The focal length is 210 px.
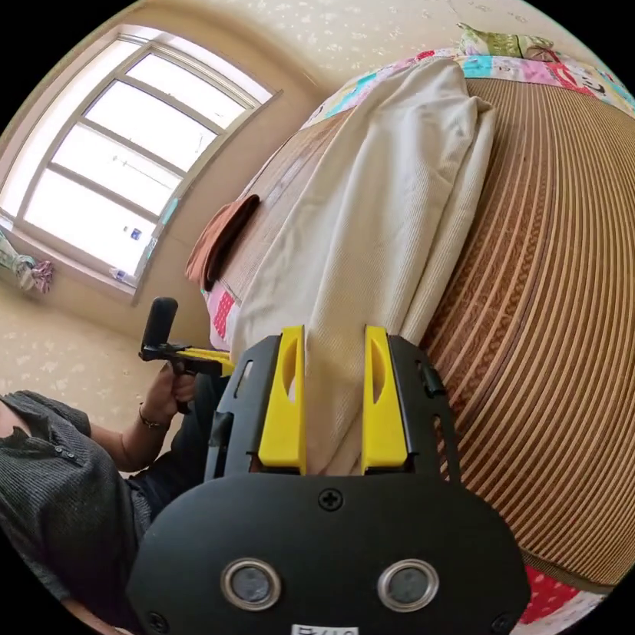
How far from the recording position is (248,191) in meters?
0.861

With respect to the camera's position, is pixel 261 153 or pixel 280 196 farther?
pixel 261 153

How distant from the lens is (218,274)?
635mm

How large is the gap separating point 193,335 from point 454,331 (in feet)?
5.698

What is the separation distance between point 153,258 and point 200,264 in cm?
86.7

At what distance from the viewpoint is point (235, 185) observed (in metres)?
1.263

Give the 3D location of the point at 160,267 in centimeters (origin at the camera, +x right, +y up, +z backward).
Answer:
(-105.2, 34.8, -121.3)

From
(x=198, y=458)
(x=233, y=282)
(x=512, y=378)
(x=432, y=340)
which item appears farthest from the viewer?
(x=233, y=282)

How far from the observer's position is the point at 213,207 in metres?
1.257

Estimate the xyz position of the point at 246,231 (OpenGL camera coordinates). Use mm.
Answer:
(-220, 265, -618)

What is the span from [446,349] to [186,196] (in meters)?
1.596

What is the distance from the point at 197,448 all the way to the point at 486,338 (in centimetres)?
51.4

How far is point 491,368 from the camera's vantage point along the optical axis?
114 mm

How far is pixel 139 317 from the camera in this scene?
122.6cm

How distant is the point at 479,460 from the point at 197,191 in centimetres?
166.4

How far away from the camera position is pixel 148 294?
1.220 meters

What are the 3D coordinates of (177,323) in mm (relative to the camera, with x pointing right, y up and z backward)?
(-1031, -29, -1405)

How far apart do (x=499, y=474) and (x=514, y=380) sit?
6.3cm

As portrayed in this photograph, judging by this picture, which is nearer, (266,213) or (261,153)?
(266,213)

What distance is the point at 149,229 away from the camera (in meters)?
1.159

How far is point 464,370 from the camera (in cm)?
12.6

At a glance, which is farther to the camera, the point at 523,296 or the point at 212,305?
the point at 212,305

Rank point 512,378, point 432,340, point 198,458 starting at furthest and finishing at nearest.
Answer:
point 198,458 → point 432,340 → point 512,378
